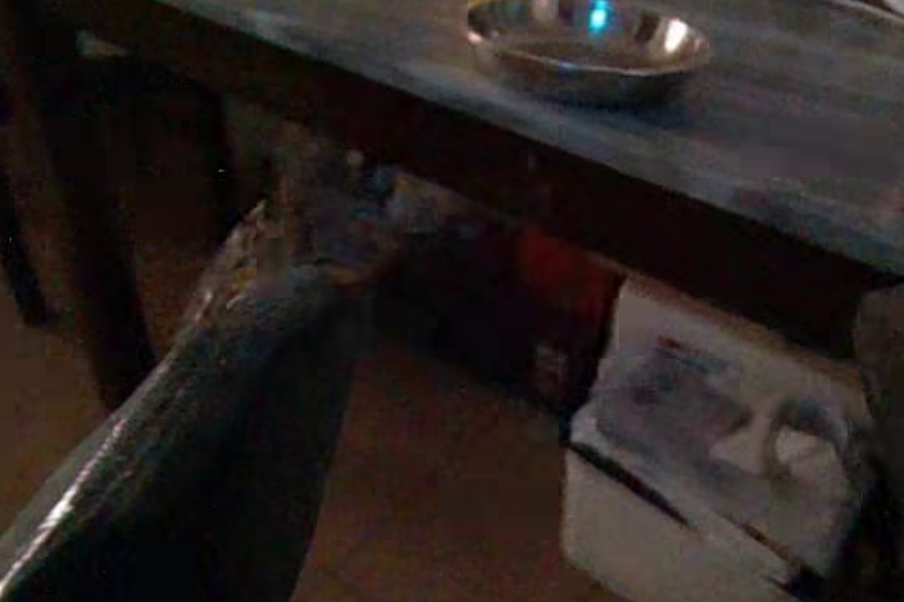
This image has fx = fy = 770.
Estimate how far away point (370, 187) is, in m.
1.195
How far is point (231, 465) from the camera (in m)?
0.064
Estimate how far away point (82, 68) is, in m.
0.830
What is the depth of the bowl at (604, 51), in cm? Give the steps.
True span ≈ 13.8 cm
Edge pixels: (474, 46), (708, 56)
Span in the image = √((708 − 474)² + (56 − 46)²) = 234 px
Distance from the camera = focal length × true span ÷ span in the image = 770 × 13.8 ÷ 234 = 45.4 cm
